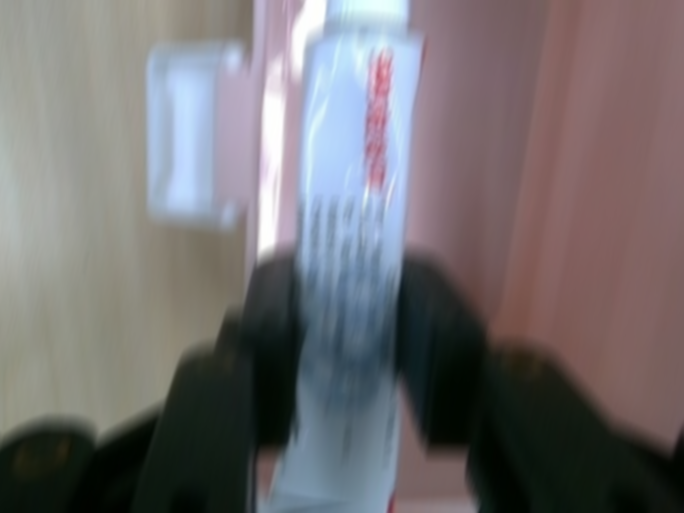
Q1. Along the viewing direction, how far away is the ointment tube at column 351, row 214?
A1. Approximately 74 millimetres.

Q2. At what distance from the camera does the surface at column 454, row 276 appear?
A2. Approximately 279 millimetres.

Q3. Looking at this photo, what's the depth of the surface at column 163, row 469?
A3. Approximately 47 millimetres.

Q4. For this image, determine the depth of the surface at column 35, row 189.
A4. Approximately 216 millimetres.

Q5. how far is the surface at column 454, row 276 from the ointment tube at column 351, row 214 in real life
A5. Approximately 216 millimetres.

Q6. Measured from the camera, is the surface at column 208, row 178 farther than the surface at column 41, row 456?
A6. Yep.

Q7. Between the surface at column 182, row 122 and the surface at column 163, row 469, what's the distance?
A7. Approximately 106 millimetres.

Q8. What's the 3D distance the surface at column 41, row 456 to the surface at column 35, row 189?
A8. Approximately 208 millimetres.

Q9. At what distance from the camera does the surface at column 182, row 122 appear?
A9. Approximately 130 millimetres.

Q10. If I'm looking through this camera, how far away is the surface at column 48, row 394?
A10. Approximately 243 millimetres.

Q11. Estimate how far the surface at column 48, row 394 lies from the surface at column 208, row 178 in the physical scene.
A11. Approximately 194 millimetres.

